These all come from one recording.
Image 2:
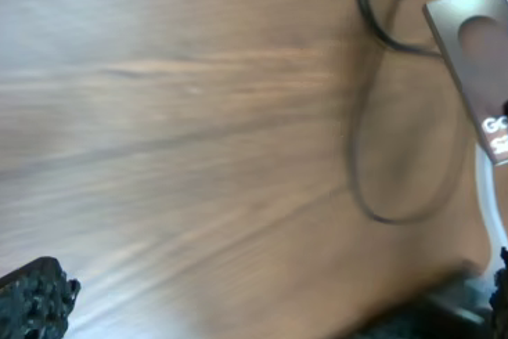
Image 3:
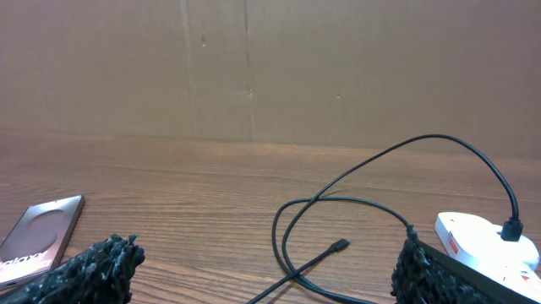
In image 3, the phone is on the left.
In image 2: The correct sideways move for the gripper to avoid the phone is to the left.
